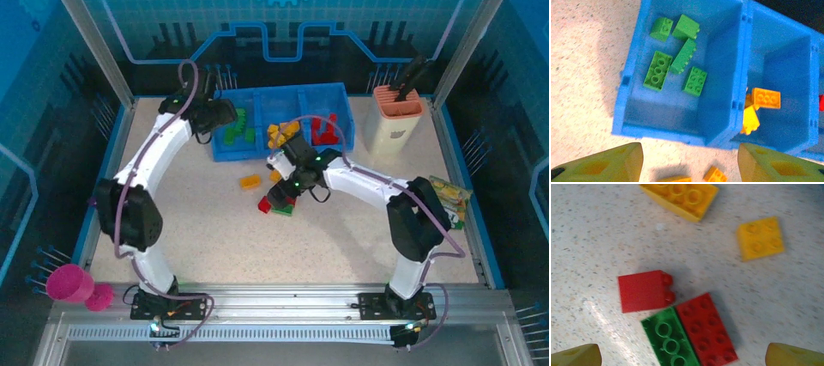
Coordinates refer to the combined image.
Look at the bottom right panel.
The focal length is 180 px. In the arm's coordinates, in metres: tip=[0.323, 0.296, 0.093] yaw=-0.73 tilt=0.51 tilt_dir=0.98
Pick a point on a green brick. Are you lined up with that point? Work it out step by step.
Green brick: pixel (670, 350)
Where the gripper would land: (687, 330)
Error right in the picture ≈ -0.016 m
Error up in the picture ≈ -0.018 m
Picture right, in the arm's axes = (cos(yaw), sin(yaw)) = (cos(-0.73), sin(-0.73)) = (0.745, -0.667)
Picture up, in the arm's axes = (-sin(yaw), cos(yaw)) = (0.667, 0.745)
Move = error right × picture right + error up × picture up = -0.016 × (0.745, -0.667) + (-0.018) × (0.667, 0.745) = (-0.024, -0.003) m
New position = tip + move = (0.323, 0.296) + (-0.024, -0.003) = (0.299, 0.293) m
Distance to move = √((-0.024)² + (-0.003)²) = 0.024 m
Lined up (within 0.02 m)? 0.024 ≥ 0.02, so no
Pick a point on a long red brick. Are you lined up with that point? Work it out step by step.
Long red brick: pixel (706, 330)
Where the gripper would land: (687, 330)
Error right in the picture ≈ 0.016 m
Error up in the picture ≈ -0.001 m
Picture right, in the arm's axes = (cos(yaw), sin(yaw)) = (cos(-0.73), sin(-0.73)) = (0.745, -0.667)
Picture up, in the arm's axes = (-sin(yaw), cos(yaw)) = (0.667, 0.745)
Move = error right × picture right + error up × picture up = 0.016 × (0.745, -0.667) + (-0.001) × (0.667, 0.745) = (0.011, -0.011) m
New position = tip + move = (0.323, 0.296) + (0.011, -0.011) = (0.334, 0.285) m
Distance to move = √(0.011² + (-0.011)²) = 0.016 m
Lined up (within 0.02 m)? 0.016 < 0.02, so yes
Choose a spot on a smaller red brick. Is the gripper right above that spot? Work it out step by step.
Smaller red brick: pixel (645, 290)
Where the gripper would land: (687, 330)
Error right in the picture ≈ -0.034 m
Error up in the picture ≈ 0.034 m
Picture right, in the arm's axes = (cos(yaw), sin(yaw)) = (cos(-0.73), sin(-0.73)) = (0.745, -0.667)
Picture up, in the arm's axes = (-sin(yaw), cos(yaw)) = (0.667, 0.745)
Move = error right × picture right + error up × picture up = -0.034 × (0.745, -0.667) + 0.034 × (0.667, 0.745) = (-0.003, 0.048) m
New position = tip + move = (0.323, 0.296) + (-0.003, 0.048) = (0.320, 0.344) m
Distance to move = √((-0.003)² + 0.048²) = 0.048 m
Lined up (within 0.02 m)? 0.048 ≥ 0.02, so no
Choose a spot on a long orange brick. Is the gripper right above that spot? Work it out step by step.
Long orange brick: pixel (679, 194)
Where the gripper would land: (687, 330)
Error right in the picture ≈ -0.006 m
Error up in the picture ≈ 0.117 m
Picture right, in the arm's axes = (cos(yaw), sin(yaw)) = (cos(-0.73), sin(-0.73)) = (0.745, -0.667)
Picture up, in the arm's axes = (-sin(yaw), cos(yaw)) = (0.667, 0.745)
Move = error right × picture right + error up × picture up = -0.006 × (0.745, -0.667) + 0.117 × (0.667, 0.745) = (0.074, 0.091) m
New position = tip + move = (0.323, 0.296) + (0.074, 0.091) = (0.397, 0.387) m
Distance to move = √(0.074² + 0.091²) = 0.117 m
Lined up (within 0.02 m)? 0.117 ≥ 0.02, so no
